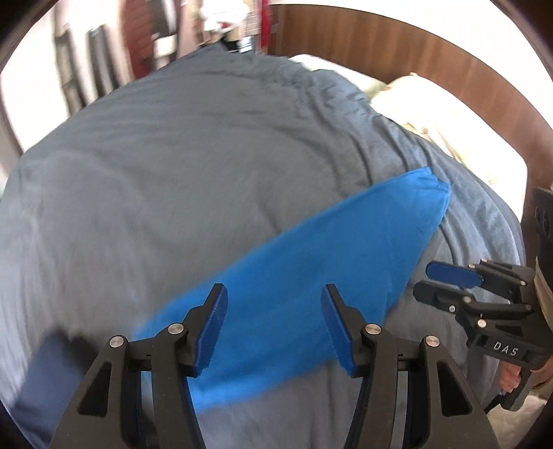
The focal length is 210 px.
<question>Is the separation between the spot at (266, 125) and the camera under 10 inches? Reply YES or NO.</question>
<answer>NO</answer>
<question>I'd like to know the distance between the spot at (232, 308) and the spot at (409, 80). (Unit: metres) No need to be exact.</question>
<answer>0.87 metres</answer>
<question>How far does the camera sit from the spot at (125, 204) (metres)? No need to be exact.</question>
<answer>0.33 metres</answer>
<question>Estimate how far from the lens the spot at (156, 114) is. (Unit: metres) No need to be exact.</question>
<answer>0.52 metres</answer>
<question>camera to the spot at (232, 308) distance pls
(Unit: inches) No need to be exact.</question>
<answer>10 inches</answer>
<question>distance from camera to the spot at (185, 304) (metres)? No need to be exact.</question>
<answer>0.22 metres</answer>
